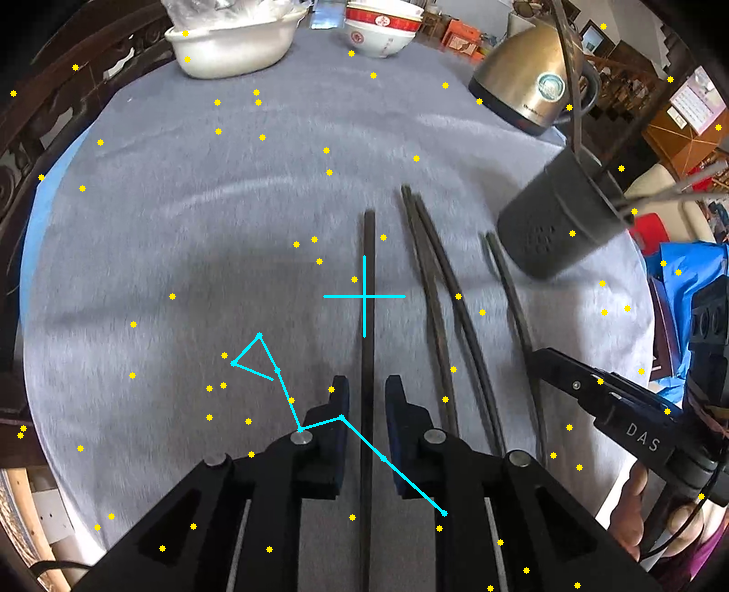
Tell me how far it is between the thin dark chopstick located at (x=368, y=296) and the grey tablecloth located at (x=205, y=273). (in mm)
97 mm

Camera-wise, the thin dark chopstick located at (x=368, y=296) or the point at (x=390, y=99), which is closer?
The thin dark chopstick located at (x=368, y=296)

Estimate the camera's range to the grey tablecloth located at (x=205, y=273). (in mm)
142 mm

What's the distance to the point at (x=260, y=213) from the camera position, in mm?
163 mm

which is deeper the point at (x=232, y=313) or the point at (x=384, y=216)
The point at (x=384, y=216)

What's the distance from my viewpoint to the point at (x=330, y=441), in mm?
77 mm

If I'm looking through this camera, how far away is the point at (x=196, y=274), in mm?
140 mm

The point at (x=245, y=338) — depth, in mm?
137 mm

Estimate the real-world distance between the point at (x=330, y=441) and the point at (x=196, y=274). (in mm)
123 mm

